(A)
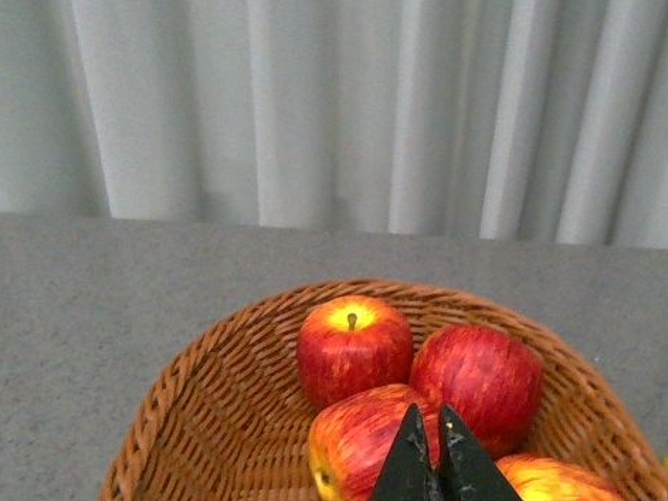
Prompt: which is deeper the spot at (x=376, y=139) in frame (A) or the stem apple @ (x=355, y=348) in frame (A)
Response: spot at (x=376, y=139) in frame (A)

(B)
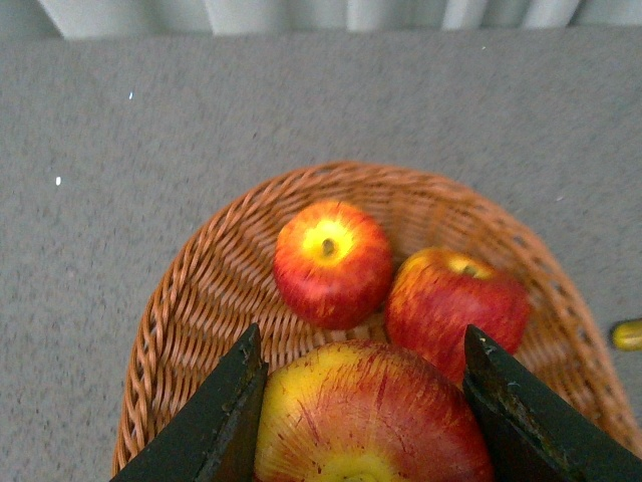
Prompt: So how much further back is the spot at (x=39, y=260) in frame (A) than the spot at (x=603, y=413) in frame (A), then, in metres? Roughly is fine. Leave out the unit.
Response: 0.28

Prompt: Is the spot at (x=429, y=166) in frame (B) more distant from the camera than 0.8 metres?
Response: nope

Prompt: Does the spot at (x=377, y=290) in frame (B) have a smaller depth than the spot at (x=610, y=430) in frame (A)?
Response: yep

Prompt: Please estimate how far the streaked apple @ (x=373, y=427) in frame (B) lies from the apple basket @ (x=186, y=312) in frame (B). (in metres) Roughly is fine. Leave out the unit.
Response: 0.17

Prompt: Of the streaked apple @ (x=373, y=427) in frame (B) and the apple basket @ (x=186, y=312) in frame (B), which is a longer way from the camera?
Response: apple basket

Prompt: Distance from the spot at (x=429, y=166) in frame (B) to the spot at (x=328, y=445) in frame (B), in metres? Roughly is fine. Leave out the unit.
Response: 0.28

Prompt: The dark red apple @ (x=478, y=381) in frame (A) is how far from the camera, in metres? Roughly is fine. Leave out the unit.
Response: 0.27

